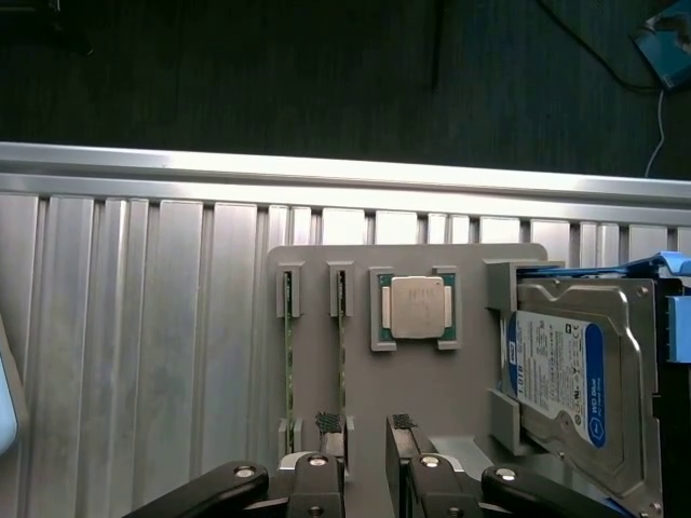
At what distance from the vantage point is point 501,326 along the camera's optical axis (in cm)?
30.5

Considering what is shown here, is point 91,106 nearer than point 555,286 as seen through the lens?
No

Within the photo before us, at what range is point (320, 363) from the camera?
0.998ft

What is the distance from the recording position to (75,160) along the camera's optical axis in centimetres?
30.9

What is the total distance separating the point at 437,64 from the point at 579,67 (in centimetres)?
44.1

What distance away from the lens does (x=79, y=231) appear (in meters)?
0.31

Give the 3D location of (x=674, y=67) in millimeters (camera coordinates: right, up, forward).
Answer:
(1009, 602, 1289)

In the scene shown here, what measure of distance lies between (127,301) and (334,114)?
3.262 ft

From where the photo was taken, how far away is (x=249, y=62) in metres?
1.18

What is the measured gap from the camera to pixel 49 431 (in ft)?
0.99

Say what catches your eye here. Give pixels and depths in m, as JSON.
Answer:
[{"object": "hard drive", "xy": [561, 367], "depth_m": 0.228}, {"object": "processor", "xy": [419, 307], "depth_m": 0.297}, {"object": "ram", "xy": [340, 367], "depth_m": 0.297}, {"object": "gray holder", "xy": [465, 371], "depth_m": 0.311}]

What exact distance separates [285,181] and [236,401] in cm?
16.6

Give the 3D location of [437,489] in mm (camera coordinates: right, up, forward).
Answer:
(20, -50, 93)

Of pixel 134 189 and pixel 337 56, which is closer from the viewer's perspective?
pixel 134 189

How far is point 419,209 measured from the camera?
0.32 meters

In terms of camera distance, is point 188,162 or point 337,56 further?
point 337,56

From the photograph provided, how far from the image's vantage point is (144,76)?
1.16 meters

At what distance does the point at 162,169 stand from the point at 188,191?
0.082ft
